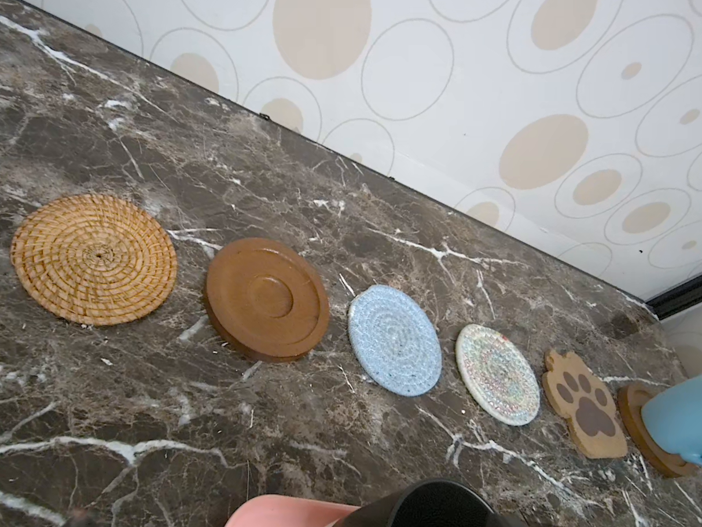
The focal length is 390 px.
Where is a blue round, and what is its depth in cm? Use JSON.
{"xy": [392, 331], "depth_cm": 37.2}
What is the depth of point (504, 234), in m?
0.60
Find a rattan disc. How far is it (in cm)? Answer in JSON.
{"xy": [95, 262], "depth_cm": 27.9}
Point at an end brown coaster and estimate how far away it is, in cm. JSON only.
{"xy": [635, 394], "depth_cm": 50.1}
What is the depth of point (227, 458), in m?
0.26
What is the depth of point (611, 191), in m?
0.56
